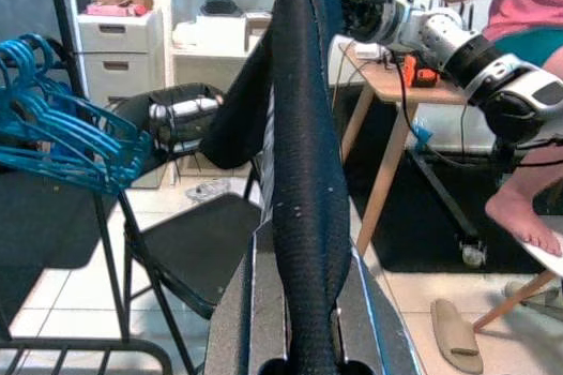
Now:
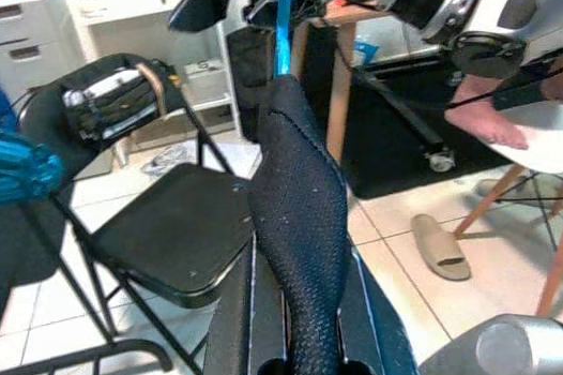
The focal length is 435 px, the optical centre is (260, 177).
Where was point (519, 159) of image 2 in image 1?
[550, 263]
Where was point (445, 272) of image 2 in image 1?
[457, 362]
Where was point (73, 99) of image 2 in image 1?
[157, 111]
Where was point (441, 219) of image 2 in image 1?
[462, 309]
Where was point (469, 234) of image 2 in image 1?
[488, 331]
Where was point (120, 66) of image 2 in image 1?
[201, 94]
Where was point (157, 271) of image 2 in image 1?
[188, 280]
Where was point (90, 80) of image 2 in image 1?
[174, 99]
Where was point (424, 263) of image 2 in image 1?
[437, 347]
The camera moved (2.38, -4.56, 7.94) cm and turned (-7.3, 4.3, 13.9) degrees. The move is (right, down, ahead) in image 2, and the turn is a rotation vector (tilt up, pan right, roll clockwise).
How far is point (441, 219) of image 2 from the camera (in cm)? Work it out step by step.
In image 1: (462, 309)
Lens distortion: small
Without the rotation = (462, 309) rotated by (7.3, -4.3, -13.9) degrees = (437, 203)
Disparity in y = 203 - 219 = -16 px
Pixels from centre = 203 - 177 = 26 px
Depth = (focal length * move down - pixels from centre * move ahead) / disparity = (435 * (-4.56) - 26 * 7.94) / (-16) = (-1983.6 - 206.44) / (-16) = -2190.04 / (-16) = 136.9 cm
